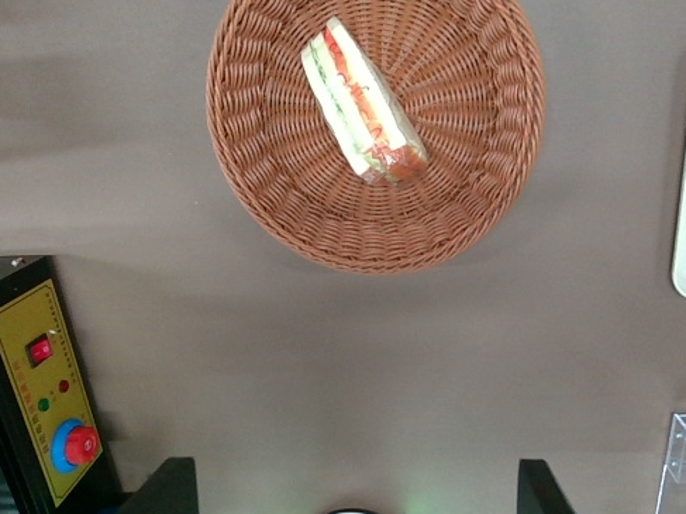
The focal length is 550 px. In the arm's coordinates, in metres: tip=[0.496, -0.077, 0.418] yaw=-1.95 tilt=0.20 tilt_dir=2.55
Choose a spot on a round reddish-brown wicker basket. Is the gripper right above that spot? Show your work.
Round reddish-brown wicker basket: at (431, 13)
Going straight down, the gripper lands at: (404, 198)
Gap right in the image ≈ 0.026 m
Gap up in the image ≈ 0.164 m
Image right, in the arm's axes = (cos(yaw), sin(yaw)) = (cos(-1.95), sin(-1.95)) = (-0.370, -0.929)
Image up, in the arm's axes = (-sin(yaw), cos(yaw)) = (0.929, -0.370)
Move = gap right · image right + gap up · image up = 0.026 · (-0.370, -0.929) + 0.164 · (0.929, -0.370) = (0.143, -0.085) m
New position = tip + move = (0.496, -0.077) + (0.143, -0.085) = (0.639, -0.162) m
Distance to move = √(0.143² + (-0.085)²) = 0.166 m
Lined up (within 0.02 m)? 0.166 ≥ 0.02, so no
